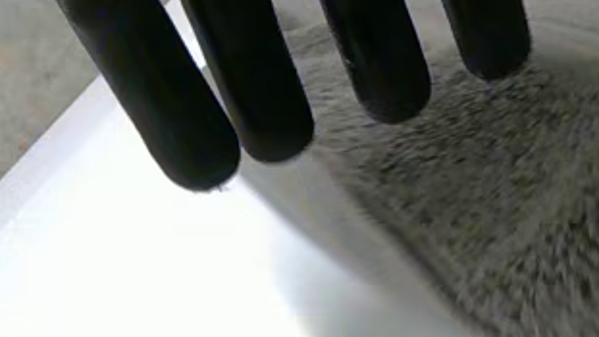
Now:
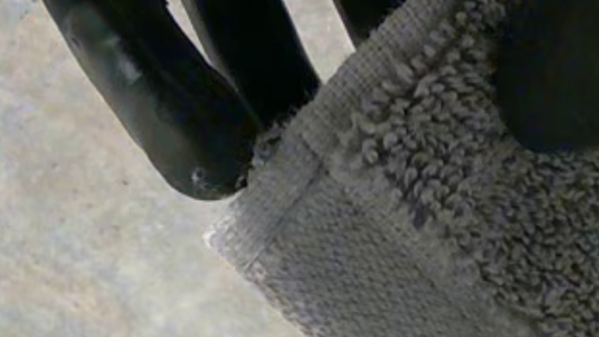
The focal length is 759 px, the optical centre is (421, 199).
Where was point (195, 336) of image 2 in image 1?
out of view
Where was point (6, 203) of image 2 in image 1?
out of view
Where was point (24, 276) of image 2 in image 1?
out of view
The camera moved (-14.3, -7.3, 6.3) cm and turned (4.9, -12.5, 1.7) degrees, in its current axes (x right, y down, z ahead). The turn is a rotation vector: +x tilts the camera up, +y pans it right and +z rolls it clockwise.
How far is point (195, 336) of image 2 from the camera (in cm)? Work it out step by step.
Same point in image 1: out of view, so can't triangulate
Estimated depth ≈ 60.3 cm
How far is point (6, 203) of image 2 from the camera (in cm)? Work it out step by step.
Same point in image 1: out of view, so can't triangulate
Estimated depth ≈ 54.5 cm
